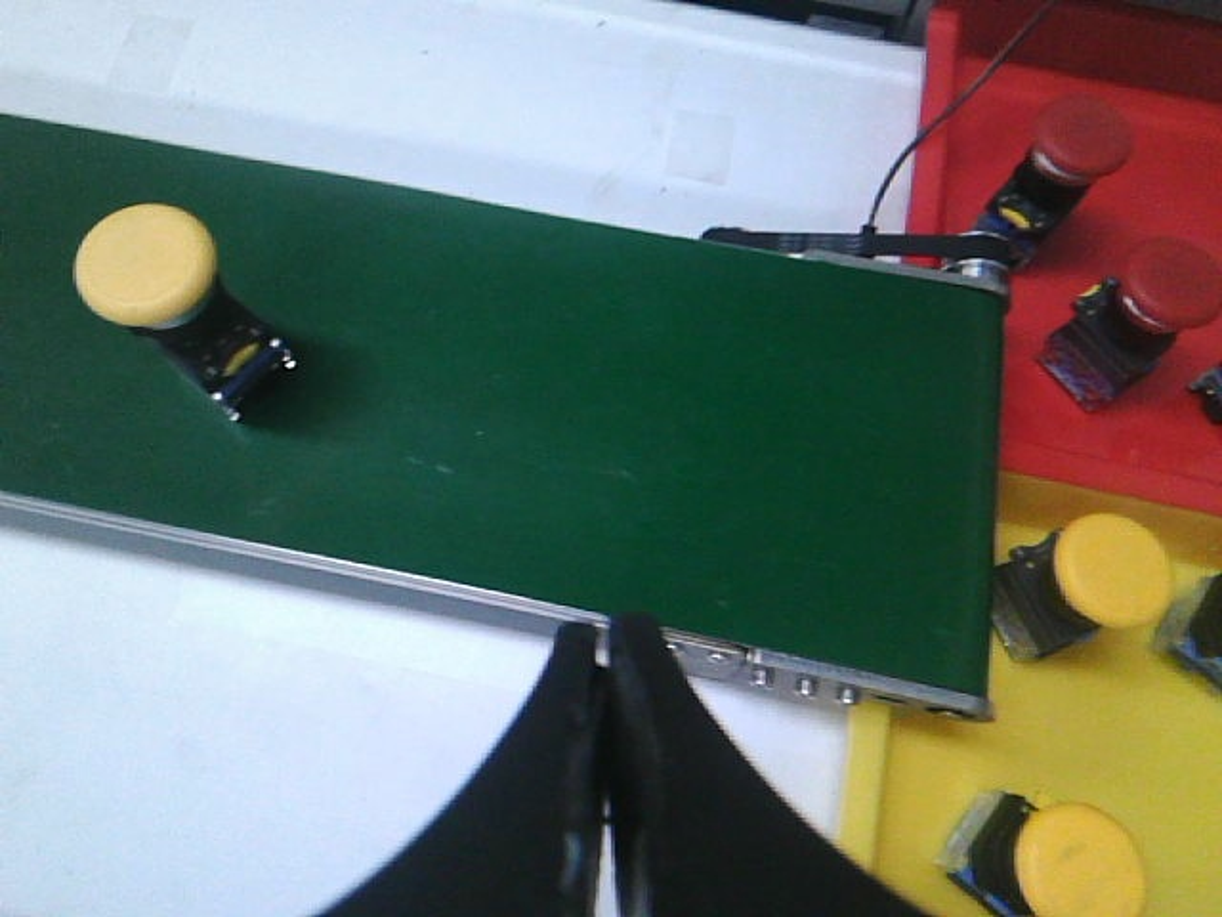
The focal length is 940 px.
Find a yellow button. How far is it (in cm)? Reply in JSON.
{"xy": [146, 262], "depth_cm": 26.9}
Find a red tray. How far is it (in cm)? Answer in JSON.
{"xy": [1152, 447], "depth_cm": 40.3}
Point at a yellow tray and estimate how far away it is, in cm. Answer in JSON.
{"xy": [1104, 725], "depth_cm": 36.2}
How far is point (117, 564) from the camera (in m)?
0.381
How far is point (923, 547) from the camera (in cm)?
31.7
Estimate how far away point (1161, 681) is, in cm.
36.8
